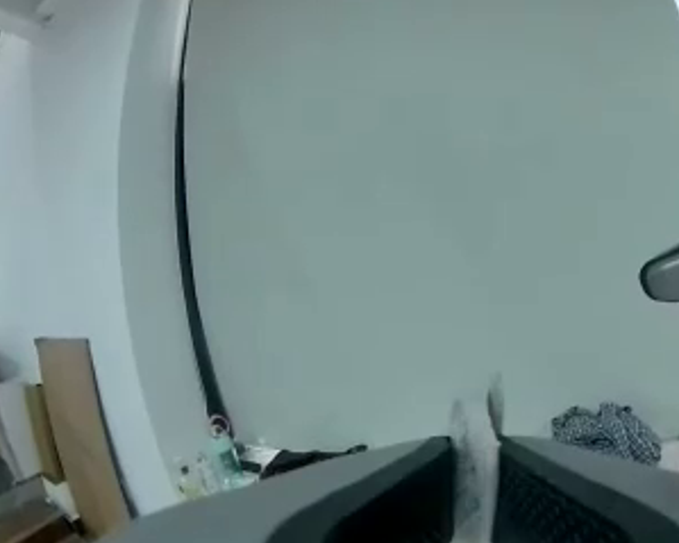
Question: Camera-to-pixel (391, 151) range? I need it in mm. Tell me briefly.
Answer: It's about 913 mm away.

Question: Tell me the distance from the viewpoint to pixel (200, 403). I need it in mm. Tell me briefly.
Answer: It's about 1281 mm away.

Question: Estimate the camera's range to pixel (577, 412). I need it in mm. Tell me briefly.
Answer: Roughly 698 mm.

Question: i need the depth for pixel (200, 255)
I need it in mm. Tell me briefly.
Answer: 1289 mm or so.

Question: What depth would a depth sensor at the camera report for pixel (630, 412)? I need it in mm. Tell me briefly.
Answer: Pixel (630, 412) sits about 565 mm away.

